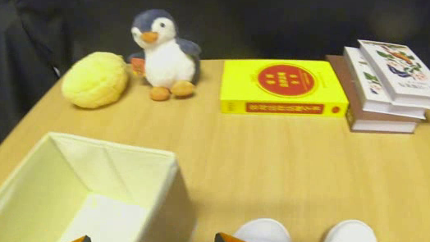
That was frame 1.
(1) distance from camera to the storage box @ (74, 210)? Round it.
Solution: 14in
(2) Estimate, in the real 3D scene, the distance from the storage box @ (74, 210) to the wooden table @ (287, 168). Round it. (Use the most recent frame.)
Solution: 13in
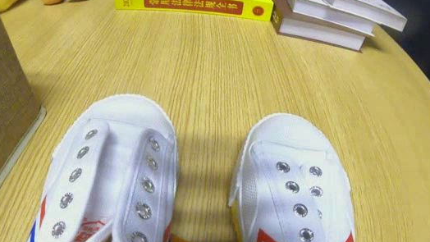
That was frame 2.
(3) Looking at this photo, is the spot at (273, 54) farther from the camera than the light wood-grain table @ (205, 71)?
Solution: yes
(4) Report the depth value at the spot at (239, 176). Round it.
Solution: 7in
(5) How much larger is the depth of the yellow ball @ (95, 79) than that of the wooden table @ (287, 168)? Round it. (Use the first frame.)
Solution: 5in
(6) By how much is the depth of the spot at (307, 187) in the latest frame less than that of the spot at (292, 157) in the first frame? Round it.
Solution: 11in
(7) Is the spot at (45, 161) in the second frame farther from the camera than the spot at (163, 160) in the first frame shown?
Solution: no
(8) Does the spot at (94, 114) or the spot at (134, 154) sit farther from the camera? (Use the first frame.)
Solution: the spot at (94, 114)
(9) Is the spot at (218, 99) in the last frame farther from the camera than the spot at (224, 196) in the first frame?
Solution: no
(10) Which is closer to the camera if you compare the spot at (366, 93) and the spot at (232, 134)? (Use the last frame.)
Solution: the spot at (232, 134)
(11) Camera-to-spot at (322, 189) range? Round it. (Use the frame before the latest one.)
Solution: 15in
